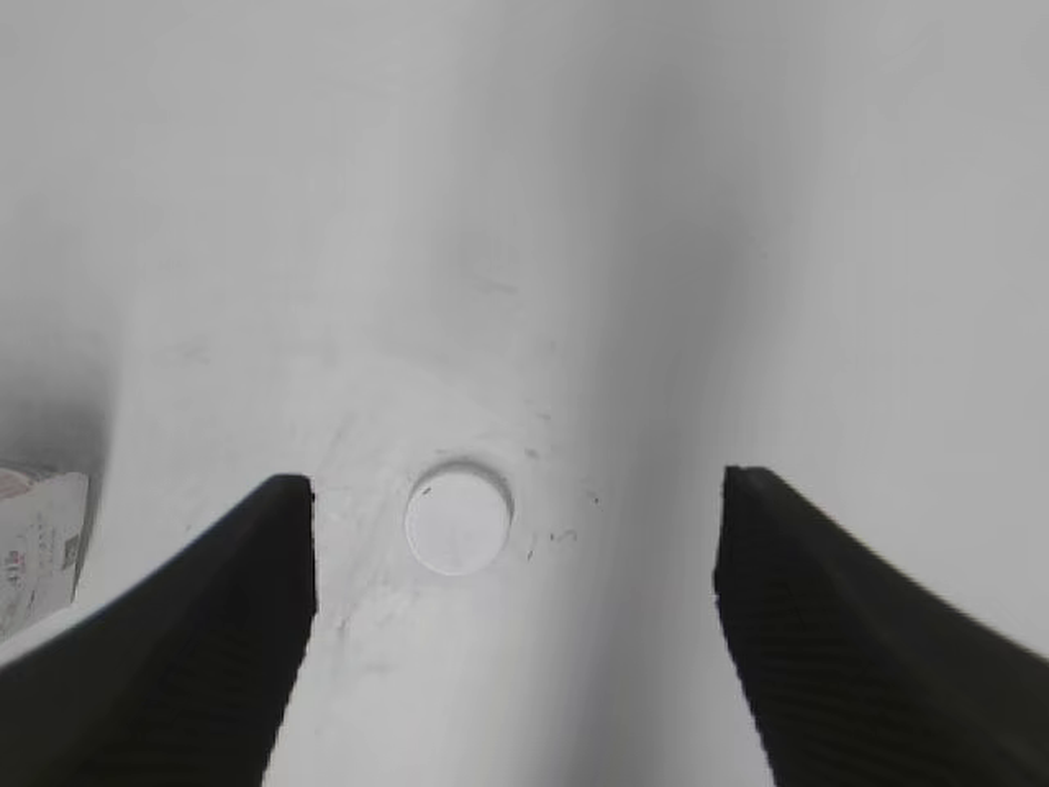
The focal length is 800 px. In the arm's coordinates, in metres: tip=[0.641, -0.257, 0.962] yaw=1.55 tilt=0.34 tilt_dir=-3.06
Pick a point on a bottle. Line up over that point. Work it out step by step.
Bottle: pixel (38, 540)
Spot straight below the gripper: (528, 391)
Gap right in the picture ≈ -0.160 m
Gap up in the picture ≈ -0.044 m
Picture right, in the arm's axes = (cos(yaw), sin(yaw)) = (cos(1.55), sin(1.55)) = (0.021, 1.000)
Picture up, in the arm's axes = (-sin(yaw), cos(yaw)) = (-1.000, 0.021)
Move = gap right × picture right + gap up × picture up = -0.160 × (0.021, 1.000) + (-0.044) × (-1.000, 0.021) = (0.041, -0.161) m
Target = tip + move = (0.641, -0.257) + (0.041, -0.161) = (0.682, -0.418) m
Distance to move = √(0.041² + (-0.161)²) = 0.166 m
Lined up before moving (within 0.02 m)? 0.166 ≥ 0.02, so no
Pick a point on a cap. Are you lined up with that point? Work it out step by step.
Cap: pixel (458, 517)
Spot straight below the gripper: (528, 391)
Gap right in the picture ≈ -0.026 m
Gap up in the picture ≈ -0.048 m
Picture right, in the arm's axes = (cos(yaw), sin(yaw)) = (cos(1.55), sin(1.55)) = (0.021, 1.000)
Picture up, in the arm's axes = (-sin(yaw), cos(yaw)) = (-1.000, 0.021)
Move = gap right × picture right + gap up × picture up = -0.026 × (0.021, 1.000) + (-0.048) × (-1.000, 0.021) = (0.047, -0.027) m
Target = tip + move = (0.641, -0.257) + (0.047, -0.027) = (0.688, -0.284) m
Distance to move = √(0.047² + (-0.027)²) = 0.054 m
Lined up (within 0.02 m)? 0.054 ≥ 0.02, so no
